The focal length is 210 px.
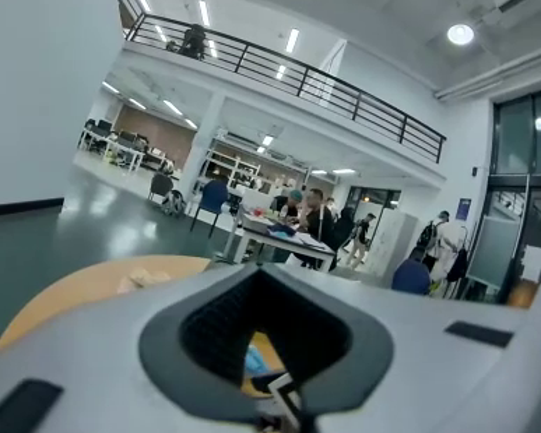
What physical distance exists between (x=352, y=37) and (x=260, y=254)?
478.9cm

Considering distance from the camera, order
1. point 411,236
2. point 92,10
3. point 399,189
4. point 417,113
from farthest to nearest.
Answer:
point 399,189 > point 411,236 > point 417,113 > point 92,10

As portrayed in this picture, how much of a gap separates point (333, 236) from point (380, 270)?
11.187 feet

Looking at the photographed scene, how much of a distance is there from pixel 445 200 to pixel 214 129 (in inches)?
201.51

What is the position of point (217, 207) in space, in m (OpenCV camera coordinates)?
(-0.809, -0.123, 3.186)

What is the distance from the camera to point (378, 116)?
3882mm

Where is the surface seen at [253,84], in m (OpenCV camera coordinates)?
(-0.290, -2.300, 3.191)

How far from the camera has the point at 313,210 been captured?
248.5 cm

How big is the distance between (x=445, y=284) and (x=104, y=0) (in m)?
5.811

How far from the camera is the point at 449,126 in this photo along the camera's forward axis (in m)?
4.099

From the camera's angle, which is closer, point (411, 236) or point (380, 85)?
point (380, 85)

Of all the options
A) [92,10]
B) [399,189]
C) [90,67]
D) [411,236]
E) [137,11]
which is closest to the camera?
[92,10]

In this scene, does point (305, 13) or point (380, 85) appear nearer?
point (305, 13)

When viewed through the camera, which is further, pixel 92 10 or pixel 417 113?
pixel 417 113

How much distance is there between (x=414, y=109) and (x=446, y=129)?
1134 mm

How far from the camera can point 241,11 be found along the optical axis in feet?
13.334

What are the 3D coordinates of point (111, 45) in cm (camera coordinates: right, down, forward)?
(-172.8, -170.6, 139.7)

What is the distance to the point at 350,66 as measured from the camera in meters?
3.690

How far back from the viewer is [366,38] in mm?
3337

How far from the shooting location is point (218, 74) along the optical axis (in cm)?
306.7

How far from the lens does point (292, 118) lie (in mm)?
3508

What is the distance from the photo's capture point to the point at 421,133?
13.514 ft

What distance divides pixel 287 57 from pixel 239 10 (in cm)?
280.7
